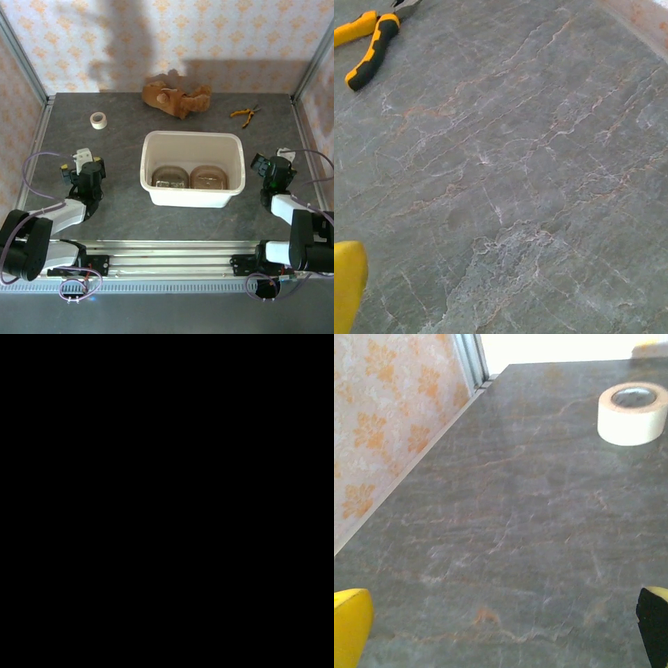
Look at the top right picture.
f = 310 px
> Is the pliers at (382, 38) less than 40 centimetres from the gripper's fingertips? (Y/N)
Y.
